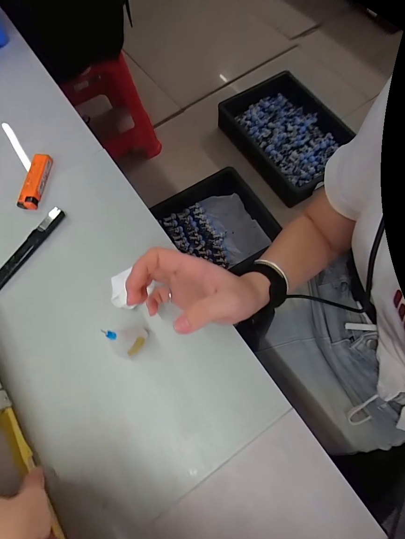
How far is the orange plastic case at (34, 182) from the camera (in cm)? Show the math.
Edges: (45, 154), (25, 209)
True size ≈ 7.7 cm
Size in pixels = √((45 - 25)² + (209 - 154)²) = 59 px
Focal length ≈ 280 px
Distance from the camera = focal length × true size / size in pixels = 280 × 7.7 / 59 = 36.5 cm
